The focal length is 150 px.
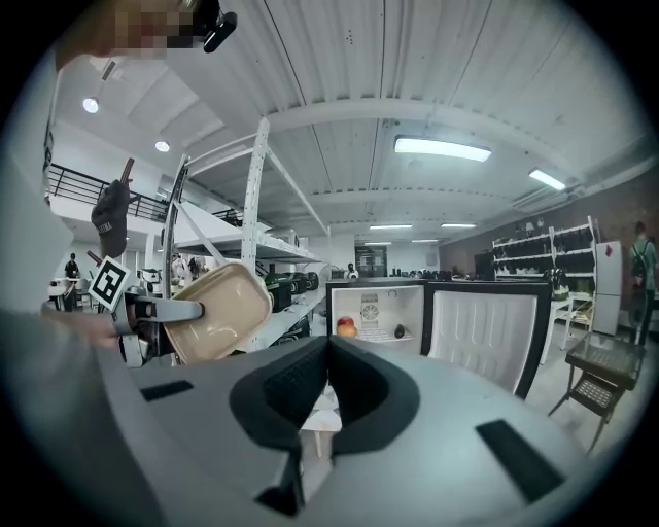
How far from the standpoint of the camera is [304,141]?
167.0 cm

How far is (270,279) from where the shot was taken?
0.967 meters

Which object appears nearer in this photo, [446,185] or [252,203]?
[252,203]

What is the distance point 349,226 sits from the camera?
4.944 metres

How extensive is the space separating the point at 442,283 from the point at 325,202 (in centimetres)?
309.7

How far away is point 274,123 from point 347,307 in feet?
5.970

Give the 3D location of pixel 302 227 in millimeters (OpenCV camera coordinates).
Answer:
(-349, -435, 1973)

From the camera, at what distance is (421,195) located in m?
2.869

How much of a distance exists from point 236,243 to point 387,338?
0.822m

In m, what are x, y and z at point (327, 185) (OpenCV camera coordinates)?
(-0.021, -1.469, 2.831)

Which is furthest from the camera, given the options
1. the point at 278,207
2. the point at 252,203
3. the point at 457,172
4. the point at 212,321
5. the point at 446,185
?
the point at 446,185

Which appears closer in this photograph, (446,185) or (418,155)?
(418,155)

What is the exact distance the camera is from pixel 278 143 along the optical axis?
1.662 meters

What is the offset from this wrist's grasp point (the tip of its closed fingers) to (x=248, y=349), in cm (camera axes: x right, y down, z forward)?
(-28.6, 26.8, 37.8)

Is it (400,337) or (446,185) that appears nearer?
(400,337)

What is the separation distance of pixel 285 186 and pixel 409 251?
5269mm

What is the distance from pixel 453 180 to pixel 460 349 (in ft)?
10.773

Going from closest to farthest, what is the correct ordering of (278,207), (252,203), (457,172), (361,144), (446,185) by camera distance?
1. (252,203)
2. (278,207)
3. (361,144)
4. (457,172)
5. (446,185)

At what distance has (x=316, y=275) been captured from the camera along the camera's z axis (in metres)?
2.233

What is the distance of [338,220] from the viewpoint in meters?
4.849

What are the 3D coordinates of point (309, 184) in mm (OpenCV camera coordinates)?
(-372, -1458, 2758)

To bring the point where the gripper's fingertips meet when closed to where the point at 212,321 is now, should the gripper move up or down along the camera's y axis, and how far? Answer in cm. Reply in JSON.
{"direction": "down", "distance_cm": 3.8}

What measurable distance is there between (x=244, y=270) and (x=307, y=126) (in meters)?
1.966

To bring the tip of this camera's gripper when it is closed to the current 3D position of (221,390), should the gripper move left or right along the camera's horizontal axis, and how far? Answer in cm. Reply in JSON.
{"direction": "left", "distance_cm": 3.2}

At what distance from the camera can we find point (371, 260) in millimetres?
5395

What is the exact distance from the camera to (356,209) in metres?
3.928

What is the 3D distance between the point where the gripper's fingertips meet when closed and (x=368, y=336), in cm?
67.6
